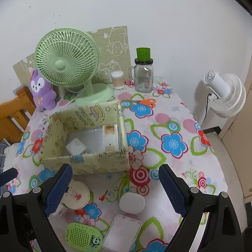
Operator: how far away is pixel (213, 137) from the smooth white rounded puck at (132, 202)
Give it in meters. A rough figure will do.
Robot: 1.40
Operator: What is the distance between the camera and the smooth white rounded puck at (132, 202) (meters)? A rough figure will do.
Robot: 0.21
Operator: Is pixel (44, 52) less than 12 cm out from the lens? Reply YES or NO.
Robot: NO
